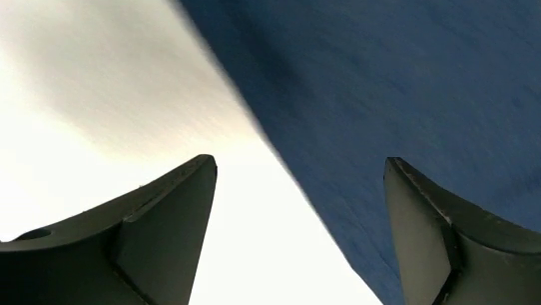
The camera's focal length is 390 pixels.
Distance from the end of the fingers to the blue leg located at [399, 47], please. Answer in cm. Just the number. 9.3
